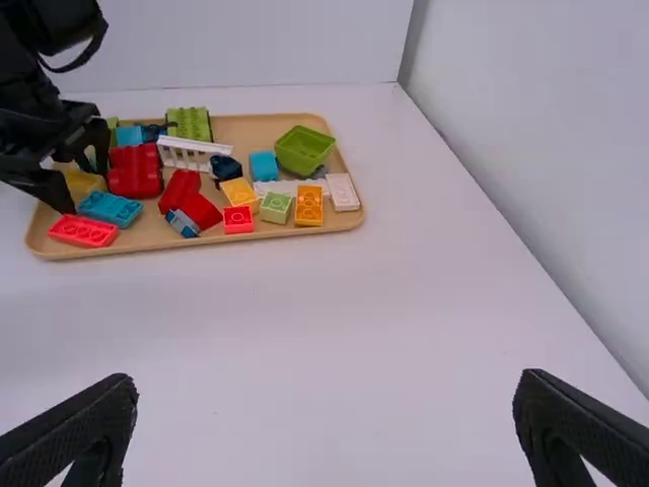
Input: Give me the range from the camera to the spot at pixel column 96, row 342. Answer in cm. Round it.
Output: 36 centimetres
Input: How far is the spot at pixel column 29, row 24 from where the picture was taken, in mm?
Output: 341 millimetres
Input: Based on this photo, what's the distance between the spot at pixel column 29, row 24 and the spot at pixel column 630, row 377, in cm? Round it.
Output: 64 centimetres
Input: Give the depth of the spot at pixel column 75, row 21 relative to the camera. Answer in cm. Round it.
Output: 36 centimetres
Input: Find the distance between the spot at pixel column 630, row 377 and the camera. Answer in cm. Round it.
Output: 39 centimetres
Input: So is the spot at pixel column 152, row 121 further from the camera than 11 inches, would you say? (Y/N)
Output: Y
